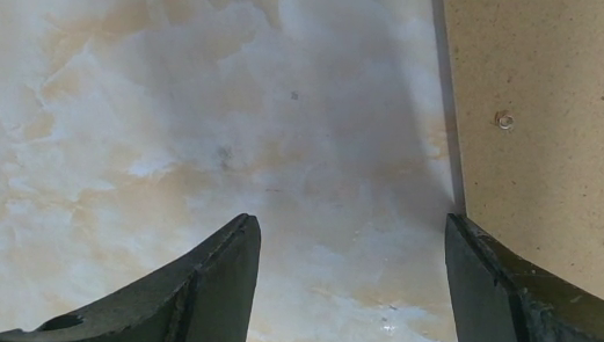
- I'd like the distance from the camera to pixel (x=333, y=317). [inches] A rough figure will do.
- 7 inches
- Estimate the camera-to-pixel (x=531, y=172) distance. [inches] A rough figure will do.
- 5 inches
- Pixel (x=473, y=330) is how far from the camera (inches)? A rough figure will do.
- 4 inches
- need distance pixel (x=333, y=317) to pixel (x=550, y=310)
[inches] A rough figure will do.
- 4 inches
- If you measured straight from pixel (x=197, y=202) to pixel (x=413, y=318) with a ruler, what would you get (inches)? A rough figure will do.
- 3 inches
